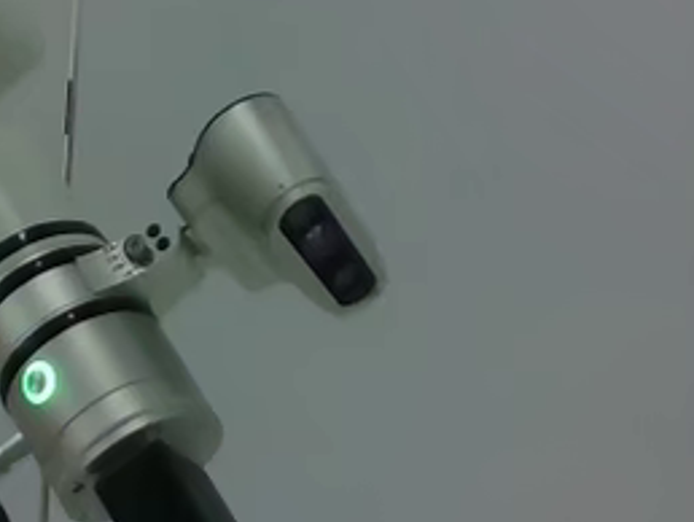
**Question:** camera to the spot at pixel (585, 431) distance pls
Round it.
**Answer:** 82 cm

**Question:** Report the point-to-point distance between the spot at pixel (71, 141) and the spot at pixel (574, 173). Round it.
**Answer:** 24 cm

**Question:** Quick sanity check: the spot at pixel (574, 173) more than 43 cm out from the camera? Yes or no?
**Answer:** yes

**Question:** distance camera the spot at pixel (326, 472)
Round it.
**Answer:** 79 cm

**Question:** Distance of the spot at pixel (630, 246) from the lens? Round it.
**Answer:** 81 cm

